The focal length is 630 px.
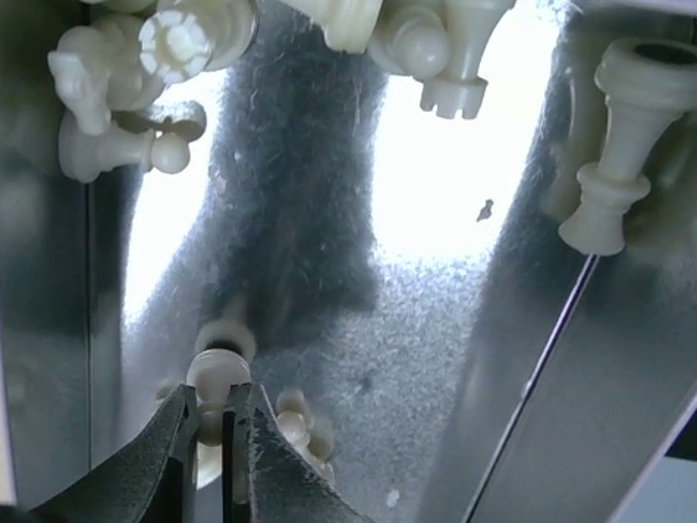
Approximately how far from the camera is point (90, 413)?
0.538ft

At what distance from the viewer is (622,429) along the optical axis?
4.85 inches

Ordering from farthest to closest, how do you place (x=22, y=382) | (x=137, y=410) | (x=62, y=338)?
(x=137, y=410)
(x=62, y=338)
(x=22, y=382)

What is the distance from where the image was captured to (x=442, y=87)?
114 millimetres

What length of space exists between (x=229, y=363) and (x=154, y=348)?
0.021 m

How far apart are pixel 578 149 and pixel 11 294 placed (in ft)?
0.366

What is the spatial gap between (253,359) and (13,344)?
0.067 meters

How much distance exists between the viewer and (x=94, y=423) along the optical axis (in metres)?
0.167

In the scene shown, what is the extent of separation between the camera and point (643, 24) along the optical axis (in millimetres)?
123

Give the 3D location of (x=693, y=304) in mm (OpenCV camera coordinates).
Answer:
(56, 7, 112)

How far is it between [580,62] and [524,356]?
69 mm

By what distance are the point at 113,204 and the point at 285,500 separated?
84 mm

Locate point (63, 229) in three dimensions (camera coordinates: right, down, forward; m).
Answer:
(-0.058, -0.007, 0.122)

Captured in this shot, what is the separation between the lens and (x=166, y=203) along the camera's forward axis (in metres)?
0.137

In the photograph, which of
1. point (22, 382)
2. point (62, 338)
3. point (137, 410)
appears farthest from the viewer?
point (137, 410)

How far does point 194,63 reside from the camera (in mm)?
96

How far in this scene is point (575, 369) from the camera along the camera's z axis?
148 millimetres

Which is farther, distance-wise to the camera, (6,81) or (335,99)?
(335,99)

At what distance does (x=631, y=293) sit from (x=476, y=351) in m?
0.040

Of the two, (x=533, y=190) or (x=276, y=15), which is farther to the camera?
(x=533, y=190)

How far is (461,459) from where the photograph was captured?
0.177 meters

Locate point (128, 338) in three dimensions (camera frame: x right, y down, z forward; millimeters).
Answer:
(-56, 20, 154)

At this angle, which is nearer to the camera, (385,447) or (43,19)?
(43,19)
